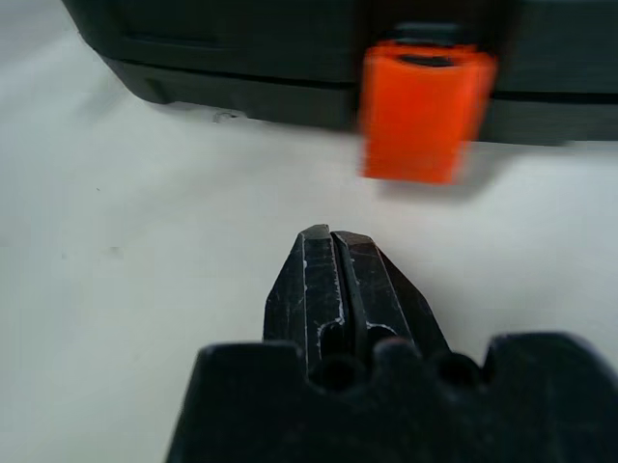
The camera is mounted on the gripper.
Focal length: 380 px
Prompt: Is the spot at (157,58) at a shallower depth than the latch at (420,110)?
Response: nope

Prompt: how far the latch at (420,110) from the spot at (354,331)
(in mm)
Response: 55mm

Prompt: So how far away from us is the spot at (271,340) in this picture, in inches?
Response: 2.4in

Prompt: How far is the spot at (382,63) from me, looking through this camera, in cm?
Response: 8.7cm

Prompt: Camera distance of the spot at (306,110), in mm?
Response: 128mm

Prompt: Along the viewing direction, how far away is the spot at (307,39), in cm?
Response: 10.3cm

